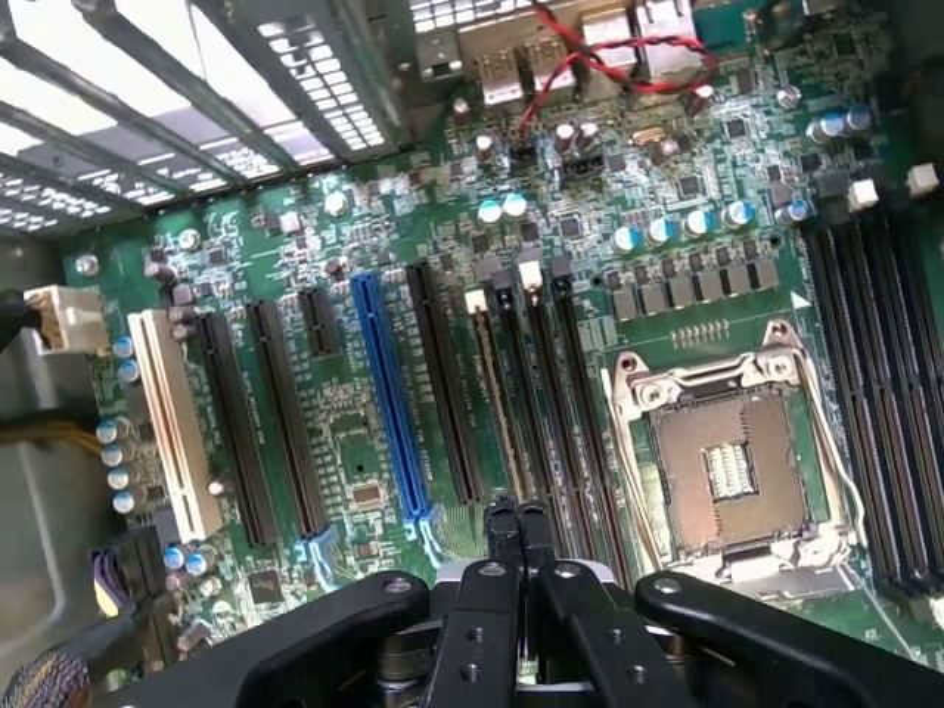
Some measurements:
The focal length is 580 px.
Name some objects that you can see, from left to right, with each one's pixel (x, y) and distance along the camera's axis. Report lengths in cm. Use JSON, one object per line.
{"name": "white power connector", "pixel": [77, 313], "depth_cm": 20.6}
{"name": "white expansion slot", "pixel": [182, 452], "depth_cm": 21.0}
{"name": "black expansion slot", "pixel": [235, 425], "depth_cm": 21.6}
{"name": "black memory slot", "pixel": [264, 319], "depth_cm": 21.1}
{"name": "black expansion slot", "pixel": [320, 319], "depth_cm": 21.1}
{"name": "blue expansion slot", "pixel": [366, 289], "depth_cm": 21.2}
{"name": "black expansion slot", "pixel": [453, 416], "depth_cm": 21.2}
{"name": "black memory slot", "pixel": [511, 447], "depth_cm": 21.7}
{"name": "black memory slot", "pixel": [537, 455], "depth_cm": 21.7}
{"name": "black memory slot", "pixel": [574, 494], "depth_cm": 21.6}
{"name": "black expansion slot", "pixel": [596, 457], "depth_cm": 21.5}
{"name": "green computer motherboard", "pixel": [649, 229], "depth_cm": 20.7}
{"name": "black memory slot", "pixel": [838, 332], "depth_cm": 20.9}
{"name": "white power connector", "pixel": [862, 195], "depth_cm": 19.2}
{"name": "black expansion slot", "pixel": [873, 300], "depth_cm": 21.1}
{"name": "black memory slot", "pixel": [875, 348], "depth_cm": 20.8}
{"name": "black memory slot", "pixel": [916, 385], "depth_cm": 20.9}
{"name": "white power connector", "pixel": [922, 180], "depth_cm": 19.2}

